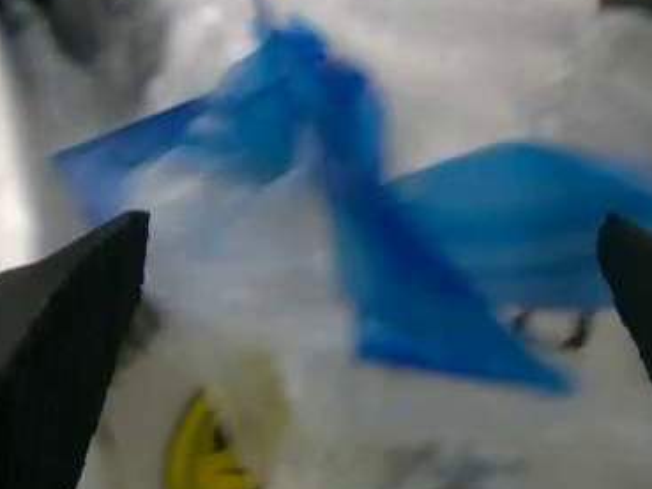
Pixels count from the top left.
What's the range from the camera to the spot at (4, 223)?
About 19.6 centimeters
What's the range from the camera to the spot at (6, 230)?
About 19.5 centimeters
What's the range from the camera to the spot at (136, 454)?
About 28.1 centimeters
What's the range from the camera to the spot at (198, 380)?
About 29.5 centimeters
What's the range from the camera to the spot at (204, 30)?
About 27.4 centimeters
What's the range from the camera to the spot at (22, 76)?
About 22.7 centimeters
